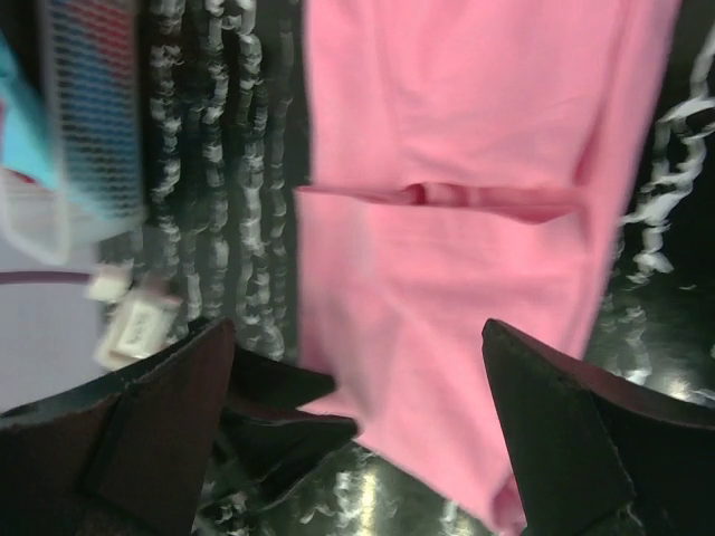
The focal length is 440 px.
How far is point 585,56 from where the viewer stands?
0.694 ft

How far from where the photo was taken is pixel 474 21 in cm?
24.5

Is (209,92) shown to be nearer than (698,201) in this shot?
No

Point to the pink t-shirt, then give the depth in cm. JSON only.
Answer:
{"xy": [469, 279], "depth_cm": 26.4}

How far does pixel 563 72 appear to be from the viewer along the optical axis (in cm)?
21.9

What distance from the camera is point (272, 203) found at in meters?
0.39

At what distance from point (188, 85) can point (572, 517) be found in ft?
1.62

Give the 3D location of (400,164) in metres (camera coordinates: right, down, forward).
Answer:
(0.025, -0.071, 0.288)

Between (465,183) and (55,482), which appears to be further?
(465,183)

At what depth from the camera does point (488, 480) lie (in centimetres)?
24.2

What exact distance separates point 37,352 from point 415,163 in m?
0.71

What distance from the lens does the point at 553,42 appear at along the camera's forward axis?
8.66 inches

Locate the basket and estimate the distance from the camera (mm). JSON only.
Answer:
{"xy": [89, 123], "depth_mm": 459}

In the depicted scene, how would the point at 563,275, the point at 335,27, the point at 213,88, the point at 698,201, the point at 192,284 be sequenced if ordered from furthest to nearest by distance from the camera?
the point at 192,284 → the point at 213,88 → the point at 335,27 → the point at 563,275 → the point at 698,201

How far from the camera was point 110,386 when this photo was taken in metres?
0.09

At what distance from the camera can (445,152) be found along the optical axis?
0.870ft

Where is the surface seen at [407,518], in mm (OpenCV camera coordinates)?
(36, 193, 341)

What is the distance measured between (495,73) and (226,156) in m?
0.28

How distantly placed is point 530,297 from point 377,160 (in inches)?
5.36
